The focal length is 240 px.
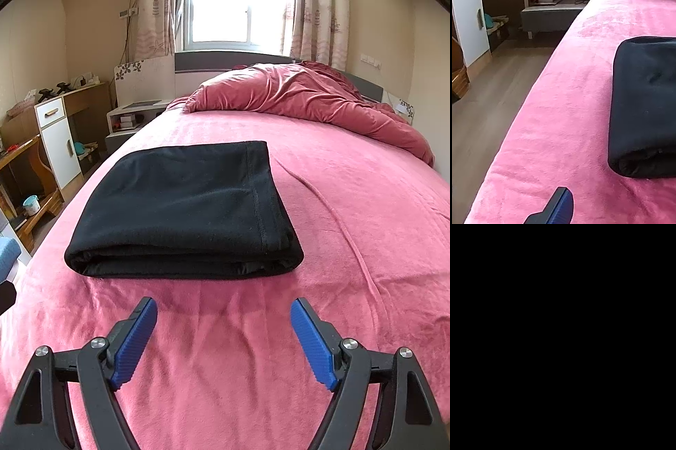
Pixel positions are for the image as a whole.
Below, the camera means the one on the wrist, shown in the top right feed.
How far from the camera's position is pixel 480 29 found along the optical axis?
4.956 ft

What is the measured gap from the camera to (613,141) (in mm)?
252

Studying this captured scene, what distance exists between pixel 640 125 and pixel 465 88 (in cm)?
135.6

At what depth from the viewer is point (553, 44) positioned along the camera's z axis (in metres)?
1.758

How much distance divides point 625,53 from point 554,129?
160 millimetres

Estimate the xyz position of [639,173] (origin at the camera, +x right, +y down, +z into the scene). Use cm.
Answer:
(8.3, 6.9, 25.3)

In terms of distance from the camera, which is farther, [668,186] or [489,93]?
[489,93]

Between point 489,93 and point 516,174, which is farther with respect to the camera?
point 489,93

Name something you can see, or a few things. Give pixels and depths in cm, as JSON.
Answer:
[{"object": "white cabinet", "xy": [465, 7], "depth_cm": 130.8}]

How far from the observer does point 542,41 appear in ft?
5.983

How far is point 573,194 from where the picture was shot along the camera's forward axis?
26.5 cm

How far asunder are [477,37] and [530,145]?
1398mm

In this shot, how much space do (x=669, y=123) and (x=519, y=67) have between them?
4.664ft

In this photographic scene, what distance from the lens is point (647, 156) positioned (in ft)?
0.778

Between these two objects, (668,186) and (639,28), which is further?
(639,28)

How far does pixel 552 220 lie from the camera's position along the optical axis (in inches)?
3.61

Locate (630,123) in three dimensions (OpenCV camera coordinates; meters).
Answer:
(0.071, 0.012, 0.252)

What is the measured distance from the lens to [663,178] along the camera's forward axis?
0.842ft
